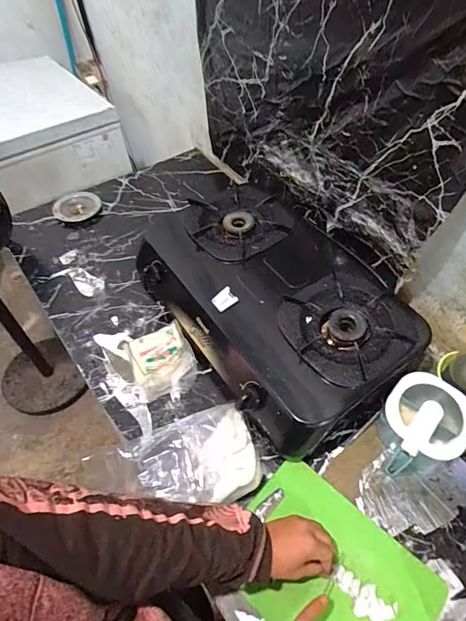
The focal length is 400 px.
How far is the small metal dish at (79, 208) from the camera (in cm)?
111.8
